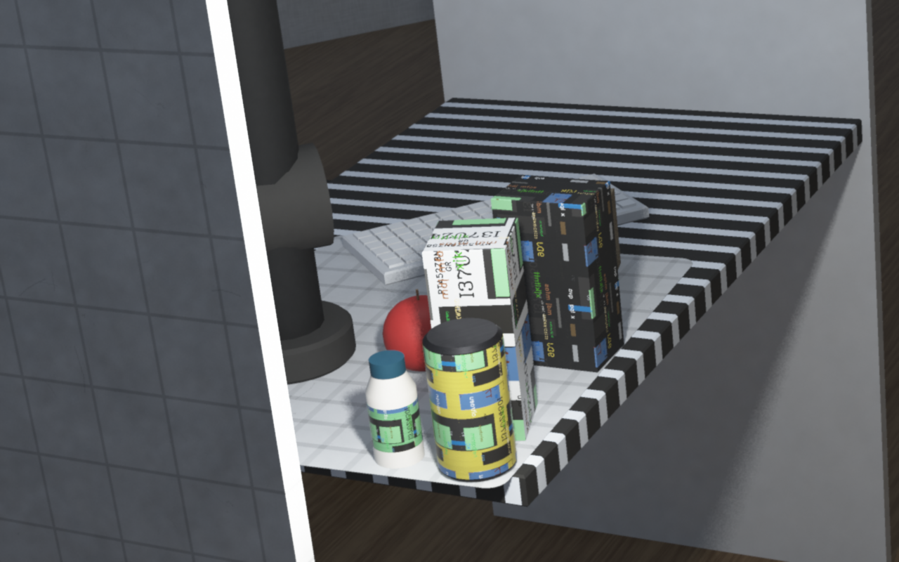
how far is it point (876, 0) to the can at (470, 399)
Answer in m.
3.64 meters.
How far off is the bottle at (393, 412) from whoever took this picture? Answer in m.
1.73 meters.
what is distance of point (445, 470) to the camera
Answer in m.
1.72 meters.
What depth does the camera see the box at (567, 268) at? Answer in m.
1.85 meters.
